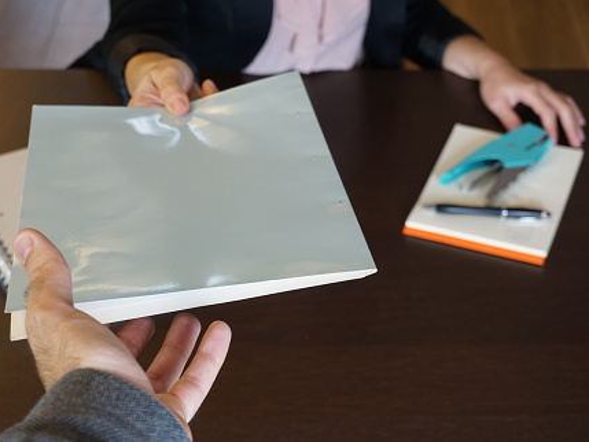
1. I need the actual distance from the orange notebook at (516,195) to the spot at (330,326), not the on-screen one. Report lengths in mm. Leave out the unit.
275
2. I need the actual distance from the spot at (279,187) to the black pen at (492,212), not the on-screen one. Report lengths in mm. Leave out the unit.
260
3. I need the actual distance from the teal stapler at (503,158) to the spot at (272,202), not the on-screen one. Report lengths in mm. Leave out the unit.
321
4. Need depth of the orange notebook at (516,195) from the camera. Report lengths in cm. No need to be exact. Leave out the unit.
133
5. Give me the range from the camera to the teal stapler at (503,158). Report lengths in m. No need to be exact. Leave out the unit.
1.35
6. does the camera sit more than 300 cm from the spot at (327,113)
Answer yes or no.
no
